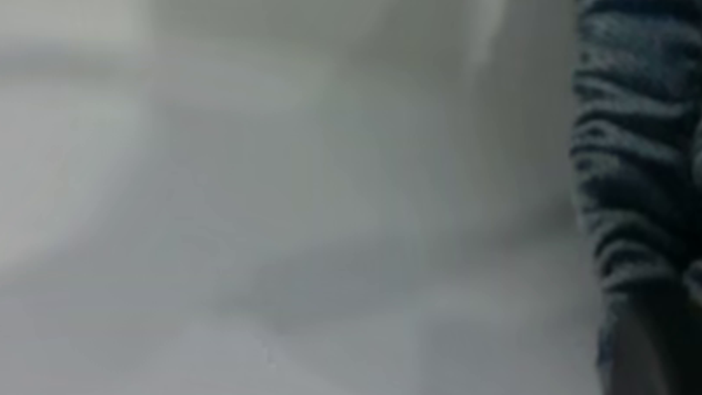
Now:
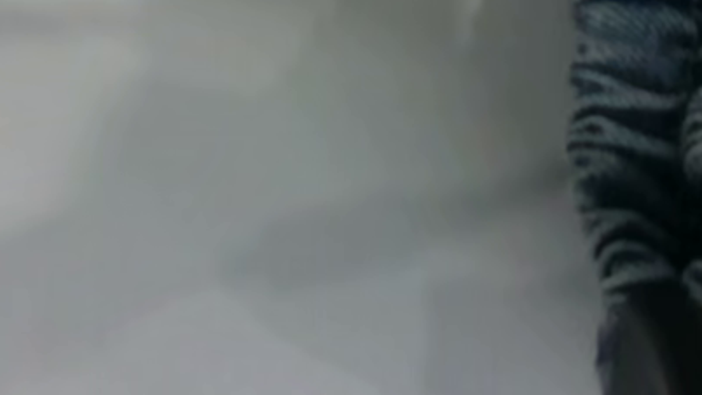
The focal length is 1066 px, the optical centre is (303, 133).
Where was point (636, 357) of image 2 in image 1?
on the gripper
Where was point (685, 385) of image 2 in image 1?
on the gripper
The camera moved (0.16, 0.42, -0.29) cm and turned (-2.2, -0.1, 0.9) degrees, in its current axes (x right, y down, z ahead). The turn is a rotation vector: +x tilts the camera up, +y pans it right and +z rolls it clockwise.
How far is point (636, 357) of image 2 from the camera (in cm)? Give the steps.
Match in image 1: it moves with the camera, so can't triangulate
Depth ≈ 10.8 cm
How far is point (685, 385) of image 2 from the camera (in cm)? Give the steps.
Match in image 1: it moves with the camera, so can't triangulate
Depth ≈ 10.0 cm
